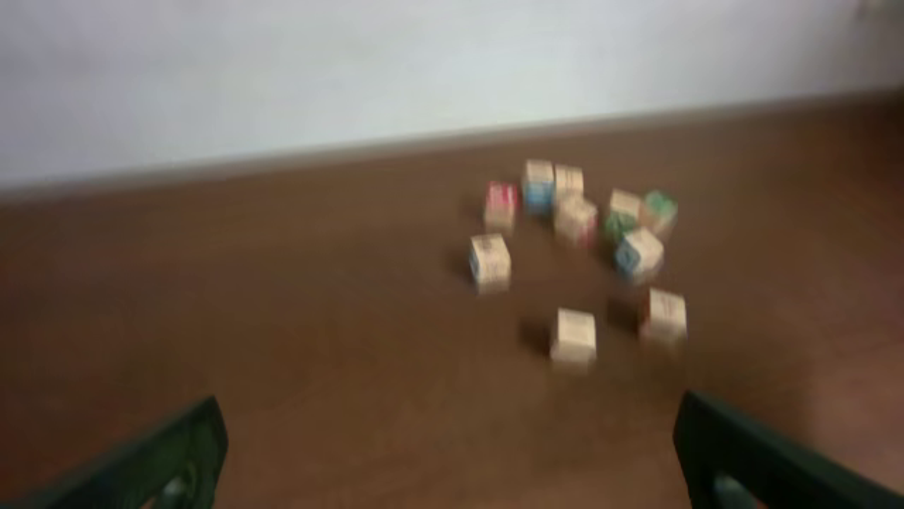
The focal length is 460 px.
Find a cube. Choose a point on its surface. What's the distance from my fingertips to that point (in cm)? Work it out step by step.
Where the fingertips would meet: at (448, 418), depth ~ 9.5 cm
Cube: at (490, 260), depth ~ 41.9 cm
Ahead = object depth - fingertip depth = 41.9 - 9.5 = 32.4 cm
Right of the fingertips ~ 3.5 cm
Down from the fingertips ~ -2.9 cm
Distance = sqrt(ahead**2 + right**2 + down**2) = sqrt(32.4**2 + 3.5**2 + (-2.9)**2) = 32.7 cm
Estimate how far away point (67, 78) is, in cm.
42.6
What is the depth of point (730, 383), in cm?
38.8
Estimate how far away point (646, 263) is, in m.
0.45
